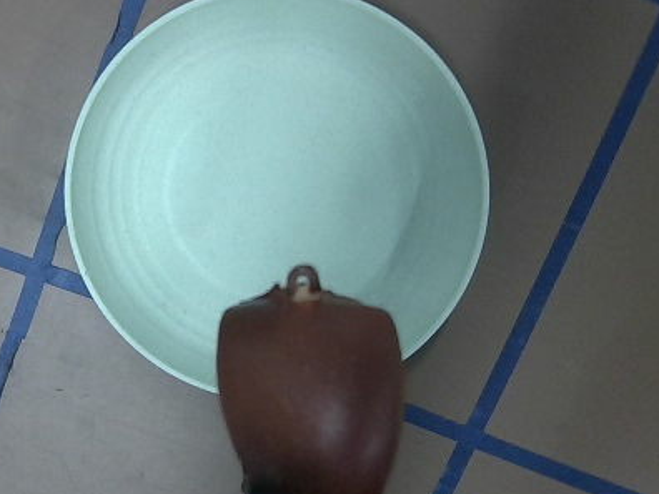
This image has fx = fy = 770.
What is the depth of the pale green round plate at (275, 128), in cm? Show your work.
True span ≈ 19.8 cm
Opposite edges: (67, 217), (482, 142)
Apparent span = √((482 - 67)² + (217 - 142)²) = 422 px
Depth = focal length · true span / apparent span = 770 · 19.8 / 422 = 36.1 cm
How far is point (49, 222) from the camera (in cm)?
39.5
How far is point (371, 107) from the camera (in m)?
0.377
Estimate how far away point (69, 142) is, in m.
0.388
